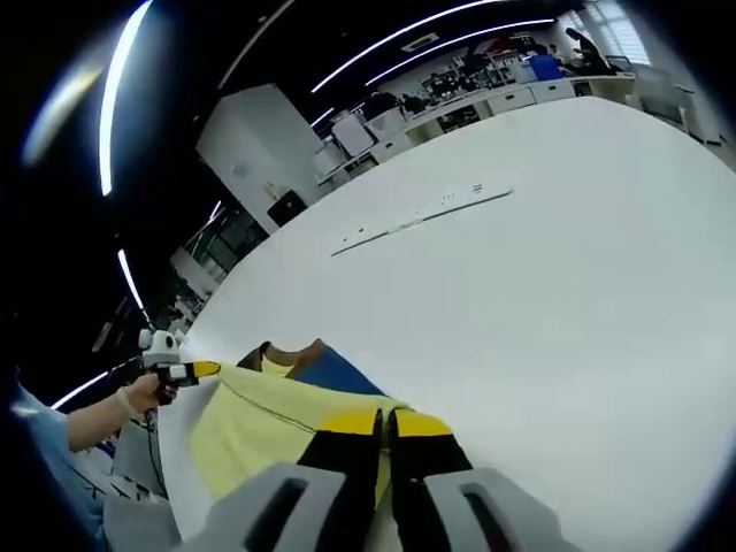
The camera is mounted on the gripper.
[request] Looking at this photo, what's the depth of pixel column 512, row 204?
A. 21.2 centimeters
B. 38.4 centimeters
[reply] A
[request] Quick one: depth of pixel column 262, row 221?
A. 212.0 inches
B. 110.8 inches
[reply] B
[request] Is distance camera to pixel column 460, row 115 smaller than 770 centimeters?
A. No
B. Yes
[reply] B
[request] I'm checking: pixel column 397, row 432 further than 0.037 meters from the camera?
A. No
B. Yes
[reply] B
